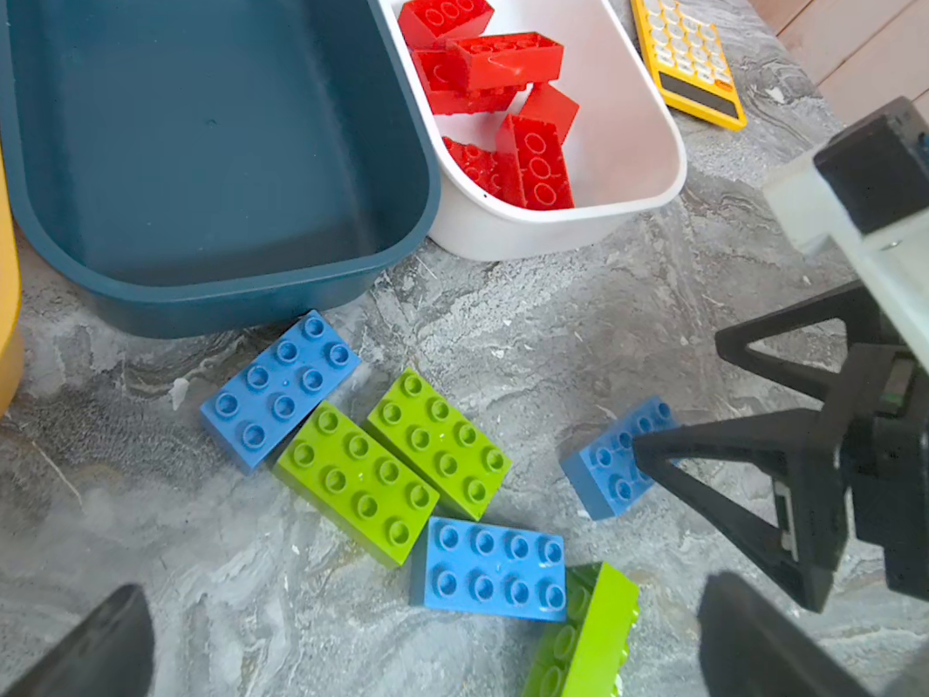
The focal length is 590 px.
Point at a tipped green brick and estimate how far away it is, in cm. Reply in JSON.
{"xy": [575, 662], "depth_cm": 22.7}
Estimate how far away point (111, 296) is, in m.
0.194
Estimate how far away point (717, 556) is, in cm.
30.5
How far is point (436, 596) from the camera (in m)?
0.232
